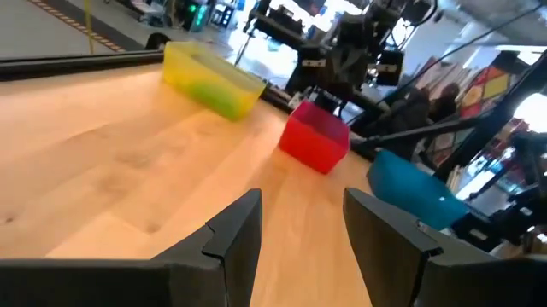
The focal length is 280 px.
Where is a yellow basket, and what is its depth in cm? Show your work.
Location: (214, 82)
Edges: (165, 50), (253, 104)
Apparent size = sqrt((253 - 165)^2 + (104 - 50)^2) = 103 px
Actual size ≈ 18.8 cm
Depth = focal length * actual size / apparent size = 280 * 18.8 / 103 = 51.1 cm
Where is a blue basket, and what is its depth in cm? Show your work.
Location: (408, 188)
Edges: (371, 168), (462, 217)
Apparent size = sqrt((462 - 371)^2 + (217 - 168)^2) = 103 px
Actual size ≈ 20.0 cm
Depth = focal length * actual size / apparent size = 280 * 20.0 / 103 = 54.4 cm
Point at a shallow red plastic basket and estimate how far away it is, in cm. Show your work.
Location: (314, 141)
Edges: (287, 121), (344, 154)
Apparent size = sqrt((344 - 287)^2 + (154 - 121)^2) = 66 px
Actual size ≈ 11.9 cm
Depth = focal length * actual size / apparent size = 280 * 11.9 / 66 = 50.5 cm
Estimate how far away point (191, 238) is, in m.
0.066
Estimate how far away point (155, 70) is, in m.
0.533
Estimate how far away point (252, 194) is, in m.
0.099
